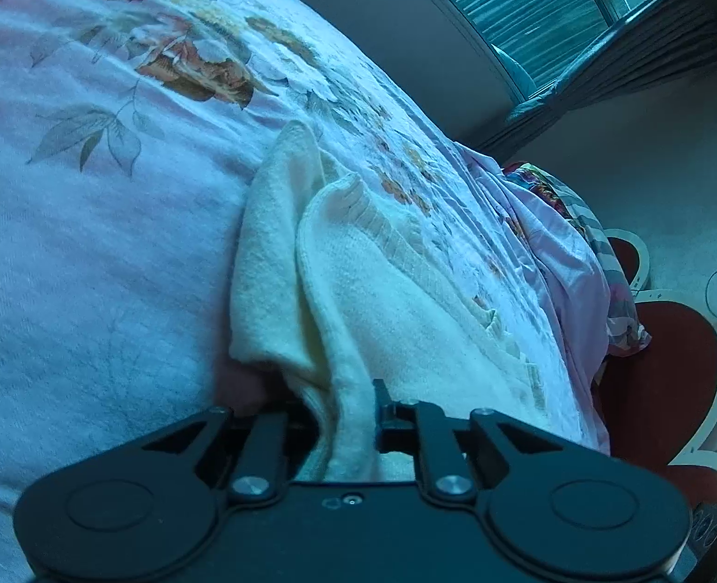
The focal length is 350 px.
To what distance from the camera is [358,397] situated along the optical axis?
114 mm

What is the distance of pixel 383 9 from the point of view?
48.30 inches

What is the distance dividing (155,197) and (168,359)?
0.071 meters

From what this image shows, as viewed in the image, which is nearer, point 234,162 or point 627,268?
point 234,162

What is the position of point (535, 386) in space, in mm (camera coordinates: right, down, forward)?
(217, 114, 371)

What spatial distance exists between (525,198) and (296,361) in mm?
1012

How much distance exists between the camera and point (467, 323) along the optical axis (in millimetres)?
294

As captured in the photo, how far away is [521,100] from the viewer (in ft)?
5.165

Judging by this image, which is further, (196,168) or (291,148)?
(291,148)

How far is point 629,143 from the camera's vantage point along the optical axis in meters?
1.523

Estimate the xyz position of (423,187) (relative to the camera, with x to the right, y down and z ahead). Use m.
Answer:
(0.084, -0.135, 0.432)

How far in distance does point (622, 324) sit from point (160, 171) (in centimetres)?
116.1

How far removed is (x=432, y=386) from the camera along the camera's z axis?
0.633ft

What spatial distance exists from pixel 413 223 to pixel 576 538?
0.271m

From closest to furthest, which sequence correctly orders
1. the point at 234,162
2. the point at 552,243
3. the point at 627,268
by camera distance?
the point at 234,162
the point at 552,243
the point at 627,268

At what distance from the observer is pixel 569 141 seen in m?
1.651

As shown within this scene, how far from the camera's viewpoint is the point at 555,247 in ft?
2.671

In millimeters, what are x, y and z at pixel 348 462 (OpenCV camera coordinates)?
(-3, 54, 100)

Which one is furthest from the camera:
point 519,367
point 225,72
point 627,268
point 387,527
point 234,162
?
point 627,268

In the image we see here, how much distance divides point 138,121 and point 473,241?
479 millimetres

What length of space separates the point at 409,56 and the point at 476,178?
902 millimetres

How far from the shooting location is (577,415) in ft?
2.142
